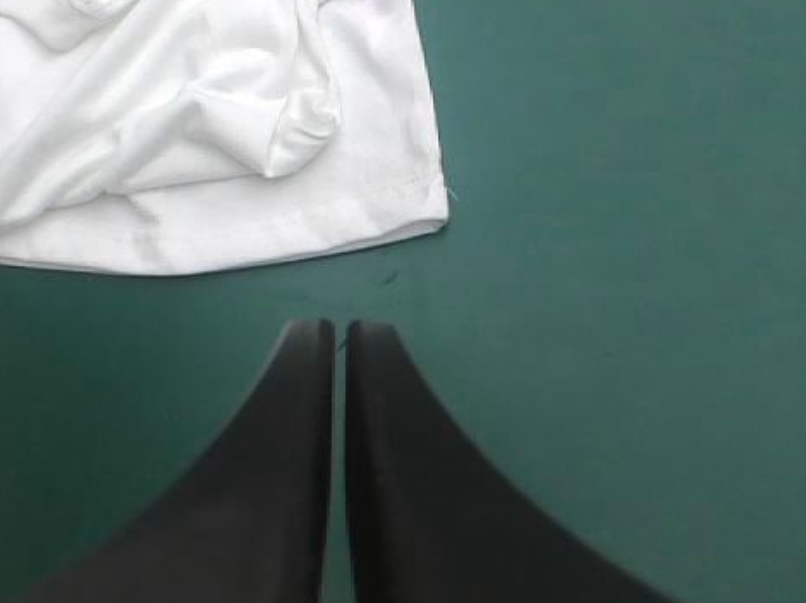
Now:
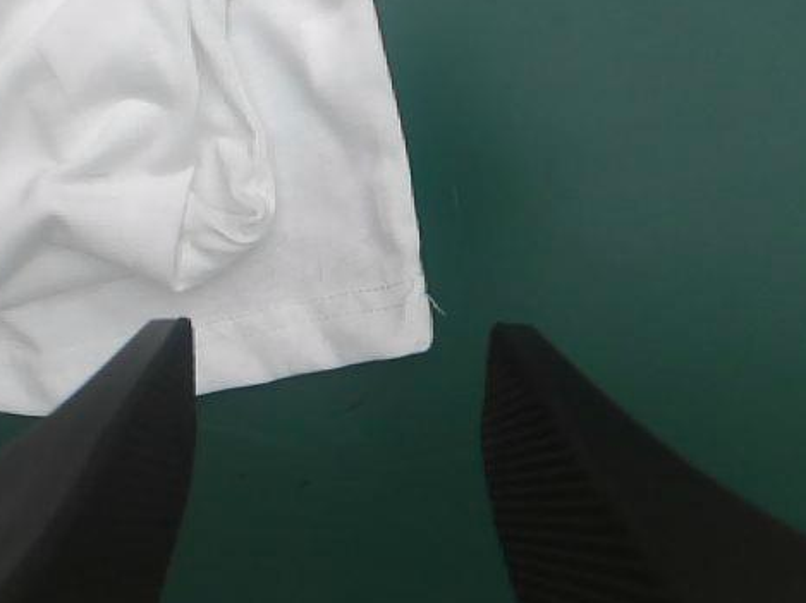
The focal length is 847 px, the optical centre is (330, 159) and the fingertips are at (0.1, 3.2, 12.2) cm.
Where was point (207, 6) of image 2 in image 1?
[306, 2]
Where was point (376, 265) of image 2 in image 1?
[409, 169]
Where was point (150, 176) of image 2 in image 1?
[258, 98]
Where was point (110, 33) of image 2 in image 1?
[246, 4]
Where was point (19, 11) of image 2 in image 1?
out of view
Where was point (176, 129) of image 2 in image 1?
[278, 70]
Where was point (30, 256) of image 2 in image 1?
[169, 144]
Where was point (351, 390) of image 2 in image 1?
[389, 267]
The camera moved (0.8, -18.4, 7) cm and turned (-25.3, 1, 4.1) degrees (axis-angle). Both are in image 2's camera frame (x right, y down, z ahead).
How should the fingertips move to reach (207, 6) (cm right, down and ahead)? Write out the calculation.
Same point in image 1: (306, 2)
Lens distortion: small
Without the rotation = (306, 2) rotated by (25.3, -1, -4.1) degrees = (255, -448)
Shift in y = -448 - 6 = -454 px
Pixels from centre = -448 - 159 = -607 px
Depth = (focal length · move down - pixels from centre · move ahead) / shift = (847 · (-18.4) - (-607) · 7) / (-454) = (-15584.8 - (-4249)) / (-454) = -11335.8 / (-454) = 25.0 cm
Right of the camera = (x - centre x) · depth / focal length = (207 - 330) · 25.0 / 847 = -3.6 cm
Down from the camera = (y - centre y) · depth / focal length = (6 - 159) · 25.0 / 847 = -4.5 cm
Offset = (right, down, depth) - fingertips = (-3.6, -4.5, 25.0) - (0.1, 3.2, 12.2) = (-3.7, -7.7, 12.8) cm
Between the fingers? no
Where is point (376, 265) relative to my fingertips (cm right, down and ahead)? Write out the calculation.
Same point in image 1: (409, 169)
Lens distortion: small
Without the rotation = (409, 169) rotated by (25.3, -1, -4.1) degrees = (387, -235)
Shift in y = -235 - 265 = -500 px
Pixels from centre = -235 - 159 = -394 px
Depth = (focal length · move down - pixels from centre · move ahead) / shift = (847 · (-18.4) - (-394) · 7) / (-500) = (-15584.8 - (-2758)) / (-500) = -12826.8 / (-500) = 25.7 cm
Right of the camera = (x - centre x) · depth / focal length = (376 - 330) · 25.7 / 847 = 1.4 cm
Down from the camera = (y - centre y) · depth / focal length = (265 - 159) · 25.7 / 847 = 3.2 cm
Offset = (right, down, depth) - fingertips = (1.4, 3.2, 25.7) - (0.1, 3.2, 12.2) = (1.3, 0.0, 13.5) cm
Between the fingers? no
